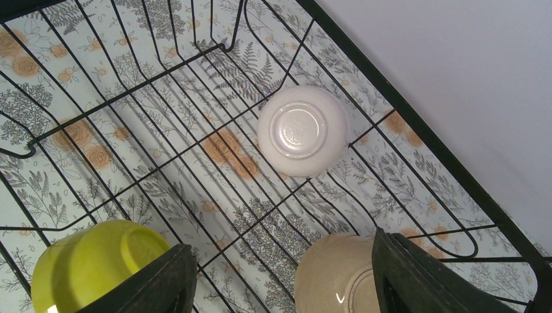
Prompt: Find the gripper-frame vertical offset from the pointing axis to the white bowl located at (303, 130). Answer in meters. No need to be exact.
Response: down by 0.03

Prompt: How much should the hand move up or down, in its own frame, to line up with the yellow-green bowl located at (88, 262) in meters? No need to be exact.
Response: down by 0.07

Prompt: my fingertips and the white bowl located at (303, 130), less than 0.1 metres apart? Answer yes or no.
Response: No.

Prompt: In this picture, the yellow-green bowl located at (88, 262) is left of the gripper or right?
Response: left

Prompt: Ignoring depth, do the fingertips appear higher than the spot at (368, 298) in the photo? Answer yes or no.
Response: Yes.

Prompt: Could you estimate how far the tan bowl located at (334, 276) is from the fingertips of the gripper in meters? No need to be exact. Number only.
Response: 0.18

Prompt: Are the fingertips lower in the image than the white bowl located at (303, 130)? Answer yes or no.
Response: Yes.

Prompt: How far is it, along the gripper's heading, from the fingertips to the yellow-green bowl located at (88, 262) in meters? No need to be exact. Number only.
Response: 0.06

